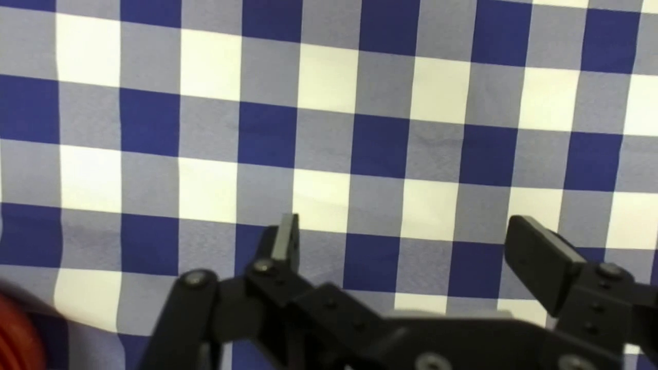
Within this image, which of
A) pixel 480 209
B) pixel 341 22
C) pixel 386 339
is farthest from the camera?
pixel 480 209

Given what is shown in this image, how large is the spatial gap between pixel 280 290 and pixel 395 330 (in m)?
0.04

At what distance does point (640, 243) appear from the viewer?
29.6cm

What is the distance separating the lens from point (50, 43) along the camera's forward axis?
25.5 cm

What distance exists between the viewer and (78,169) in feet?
0.88

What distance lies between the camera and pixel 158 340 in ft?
0.28

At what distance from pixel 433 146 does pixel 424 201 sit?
1.63 inches

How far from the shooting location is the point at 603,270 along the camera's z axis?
0.11m

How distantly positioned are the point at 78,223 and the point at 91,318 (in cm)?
7.2

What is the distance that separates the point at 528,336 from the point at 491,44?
238 mm

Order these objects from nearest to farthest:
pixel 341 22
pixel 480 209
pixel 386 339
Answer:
pixel 386 339 < pixel 341 22 < pixel 480 209

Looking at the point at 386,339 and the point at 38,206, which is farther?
the point at 38,206

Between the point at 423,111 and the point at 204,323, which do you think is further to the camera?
the point at 423,111

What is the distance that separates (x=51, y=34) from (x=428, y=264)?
311 mm

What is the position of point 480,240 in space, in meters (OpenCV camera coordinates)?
(0.116, 0.041, 0.289)

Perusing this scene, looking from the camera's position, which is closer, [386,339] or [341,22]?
[386,339]

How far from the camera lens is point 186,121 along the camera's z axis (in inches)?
10.50

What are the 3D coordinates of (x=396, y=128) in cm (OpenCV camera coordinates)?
(4.9, -4.2, 27.5)

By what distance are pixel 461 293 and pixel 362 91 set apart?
0.564 feet

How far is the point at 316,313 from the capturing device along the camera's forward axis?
0.09 meters

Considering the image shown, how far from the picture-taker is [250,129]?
27.0 cm

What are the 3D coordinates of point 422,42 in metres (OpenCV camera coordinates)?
(0.066, -0.102, 0.268)

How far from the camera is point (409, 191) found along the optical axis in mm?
282
